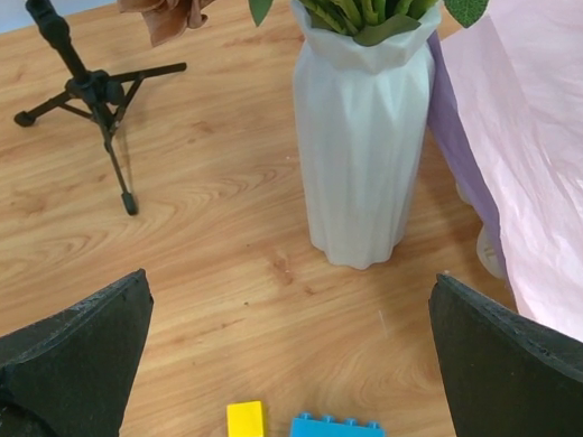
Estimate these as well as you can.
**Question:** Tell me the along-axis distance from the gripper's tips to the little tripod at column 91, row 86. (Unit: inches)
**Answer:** 12 in

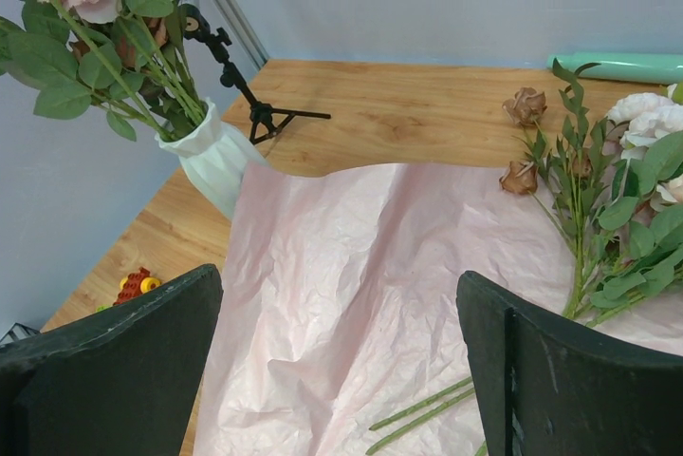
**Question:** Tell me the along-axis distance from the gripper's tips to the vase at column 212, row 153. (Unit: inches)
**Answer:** 9 in

